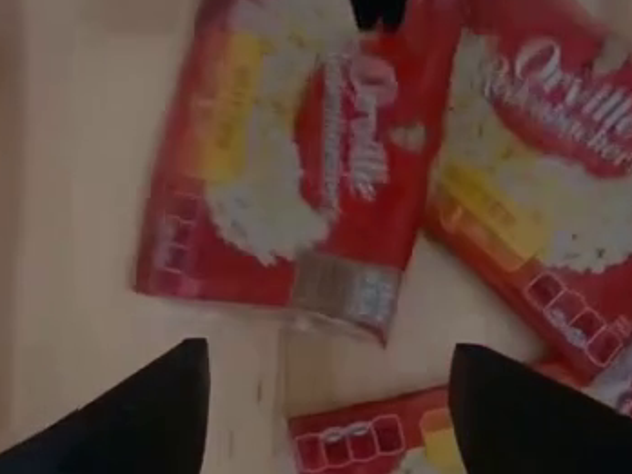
In this picture, how far from the camera is the point at column 166, row 169 (cm)? Roughly is fine.
Answer: 23 centimetres
How far from the point at column 102, row 427 is the point at column 166, row 169 (cm)? Roughly is fine.
Answer: 17 centimetres
What depth does the camera see the point at column 418, row 271 at (cm)? Roughly is fine.
Answer: 24 centimetres
the depth at the point at column 246, row 405 (cm)? Roughly is fine.
Answer: 23 centimetres
how far away is the point at column 507, row 24 from the point at column 418, row 271
(in cm) Roughly is fine.
Answer: 11 centimetres
Next: depth of the point at column 509, row 113 minus depth of the point at column 102, row 427. (in cm) Roughly is fine.
Answer: 17 centimetres
